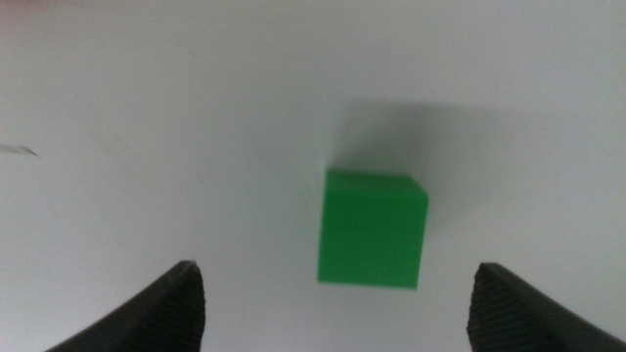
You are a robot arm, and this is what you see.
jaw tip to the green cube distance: 3.2in.
